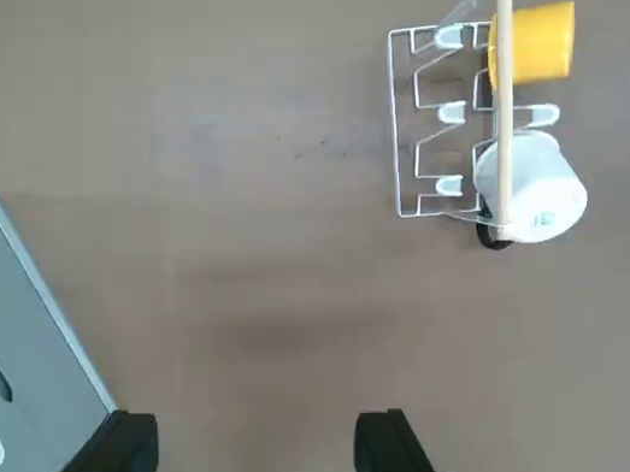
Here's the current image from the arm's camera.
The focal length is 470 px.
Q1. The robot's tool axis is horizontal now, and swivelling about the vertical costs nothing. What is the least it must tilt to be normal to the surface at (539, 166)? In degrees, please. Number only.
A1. 35

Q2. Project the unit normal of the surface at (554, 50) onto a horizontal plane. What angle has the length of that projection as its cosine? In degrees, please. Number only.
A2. 82

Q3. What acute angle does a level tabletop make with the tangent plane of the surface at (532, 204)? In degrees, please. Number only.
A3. 19

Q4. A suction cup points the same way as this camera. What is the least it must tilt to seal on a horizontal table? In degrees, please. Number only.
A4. 9

